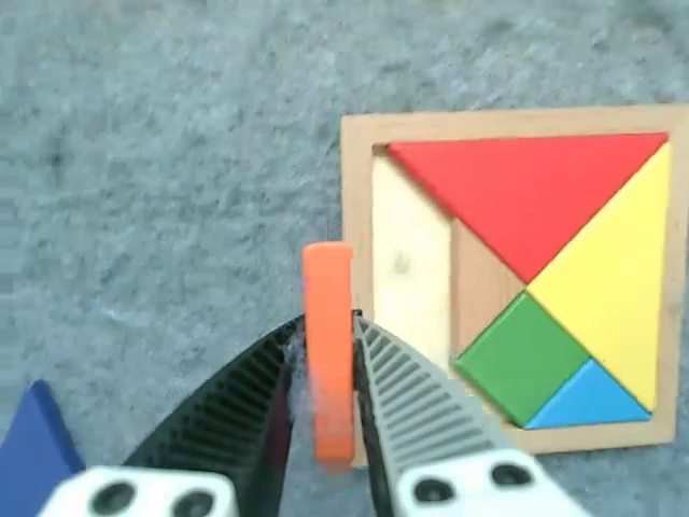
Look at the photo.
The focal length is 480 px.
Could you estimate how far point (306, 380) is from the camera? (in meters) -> The depth is 0.118 m.
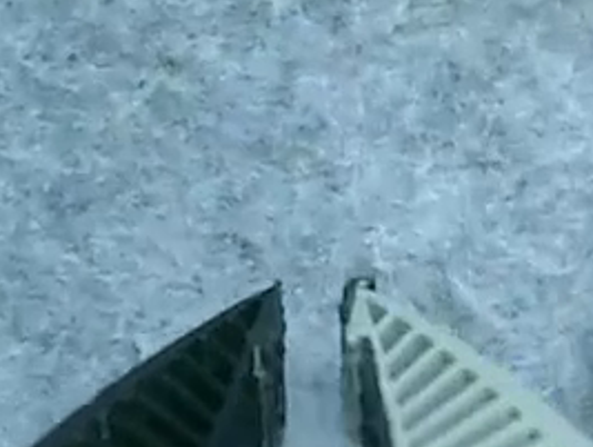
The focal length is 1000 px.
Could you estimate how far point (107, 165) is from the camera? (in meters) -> The depth is 0.145 m.
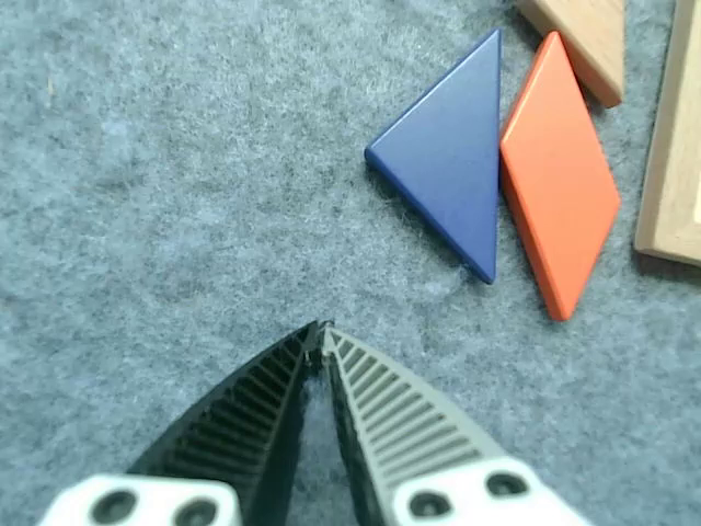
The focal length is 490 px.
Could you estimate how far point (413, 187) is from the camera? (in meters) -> The depth is 0.124 m.
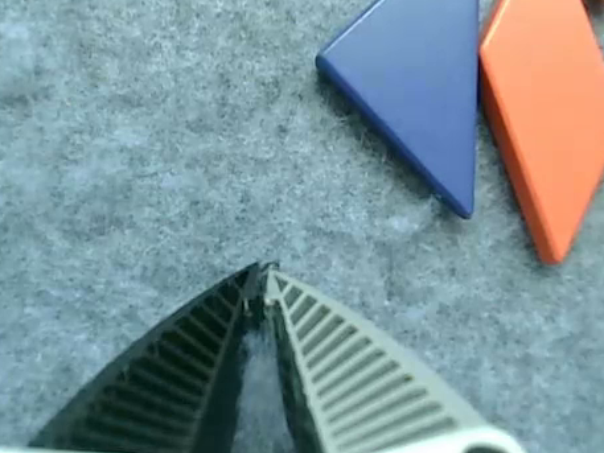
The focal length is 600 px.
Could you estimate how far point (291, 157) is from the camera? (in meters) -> The depth is 0.132 m.
